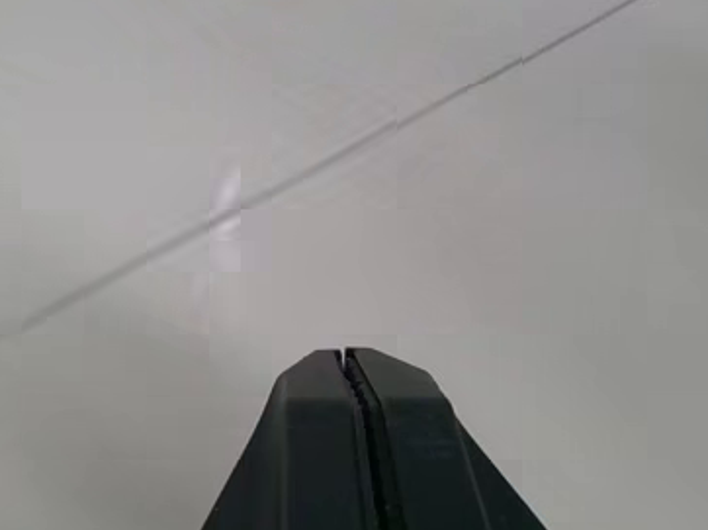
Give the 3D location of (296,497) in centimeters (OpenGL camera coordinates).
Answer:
(-0.5, -2.0, -6.4)

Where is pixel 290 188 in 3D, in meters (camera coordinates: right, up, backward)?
(-0.021, 0.024, -0.249)

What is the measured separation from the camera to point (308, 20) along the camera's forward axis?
1.052 ft

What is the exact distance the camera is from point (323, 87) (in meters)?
0.29

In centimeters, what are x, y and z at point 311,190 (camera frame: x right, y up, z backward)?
(-1.4, 2.4, -24.9)

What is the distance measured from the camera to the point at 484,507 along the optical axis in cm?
6.7

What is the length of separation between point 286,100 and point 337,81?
23 millimetres

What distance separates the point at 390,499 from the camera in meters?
0.07

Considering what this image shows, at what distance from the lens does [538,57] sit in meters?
0.31

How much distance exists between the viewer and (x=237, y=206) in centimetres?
24.1

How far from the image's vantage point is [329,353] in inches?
3.70

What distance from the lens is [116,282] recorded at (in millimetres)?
215

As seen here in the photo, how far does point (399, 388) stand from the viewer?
7.8 cm

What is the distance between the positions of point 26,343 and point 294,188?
0.10 metres
